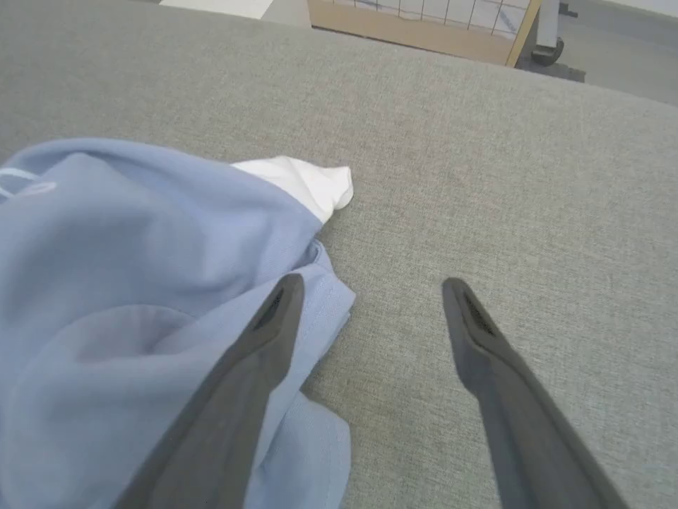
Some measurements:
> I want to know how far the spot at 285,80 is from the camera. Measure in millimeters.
I'd estimate 266mm.
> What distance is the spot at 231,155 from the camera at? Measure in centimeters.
23.7cm from the camera.
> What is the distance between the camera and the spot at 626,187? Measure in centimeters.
About 21.4cm from the camera.
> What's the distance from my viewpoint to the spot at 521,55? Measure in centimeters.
Approximately 69.8cm.
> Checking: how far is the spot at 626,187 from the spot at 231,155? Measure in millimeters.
Looks like 262mm.
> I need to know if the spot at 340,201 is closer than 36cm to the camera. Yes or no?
Yes.
